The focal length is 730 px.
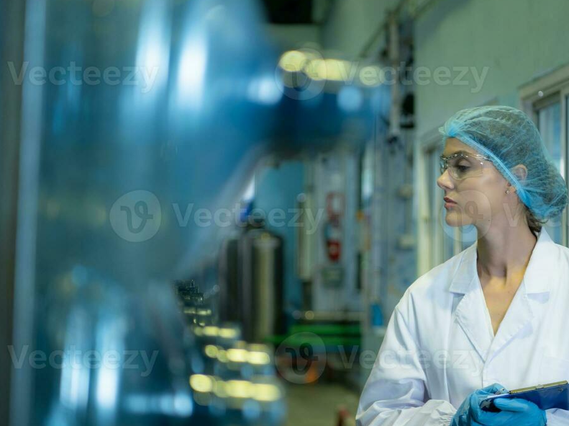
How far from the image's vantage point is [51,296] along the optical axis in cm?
82

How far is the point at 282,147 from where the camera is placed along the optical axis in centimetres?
609

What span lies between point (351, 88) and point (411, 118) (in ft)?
3.93

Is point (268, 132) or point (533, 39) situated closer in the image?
point (533, 39)

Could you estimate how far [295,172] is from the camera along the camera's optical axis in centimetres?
716

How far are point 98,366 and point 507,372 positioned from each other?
68 cm

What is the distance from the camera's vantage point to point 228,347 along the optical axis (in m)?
3.93

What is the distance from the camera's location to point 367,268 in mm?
5480

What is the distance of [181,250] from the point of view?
5.58ft

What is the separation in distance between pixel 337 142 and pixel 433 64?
7.47 ft

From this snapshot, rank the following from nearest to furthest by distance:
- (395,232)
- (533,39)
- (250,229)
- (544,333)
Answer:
(544,333)
(533,39)
(395,232)
(250,229)

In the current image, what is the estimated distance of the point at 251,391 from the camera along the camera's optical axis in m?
3.79

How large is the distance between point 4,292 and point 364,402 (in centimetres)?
81

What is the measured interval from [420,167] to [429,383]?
3.38m

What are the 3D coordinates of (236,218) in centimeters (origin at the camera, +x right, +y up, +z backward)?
(-41, -5, -636)

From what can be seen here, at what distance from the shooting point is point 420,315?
1.34 m

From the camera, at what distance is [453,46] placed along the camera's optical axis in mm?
3806

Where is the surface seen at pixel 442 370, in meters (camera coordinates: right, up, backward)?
(0.28, -0.28, -1.29)

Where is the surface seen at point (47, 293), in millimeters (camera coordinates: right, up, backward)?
(-253, -87, -805)

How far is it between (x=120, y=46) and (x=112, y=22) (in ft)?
0.18

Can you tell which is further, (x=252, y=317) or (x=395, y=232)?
(x=252, y=317)

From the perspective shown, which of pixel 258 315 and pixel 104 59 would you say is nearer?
pixel 104 59

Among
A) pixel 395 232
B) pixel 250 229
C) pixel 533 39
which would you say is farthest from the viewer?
pixel 250 229
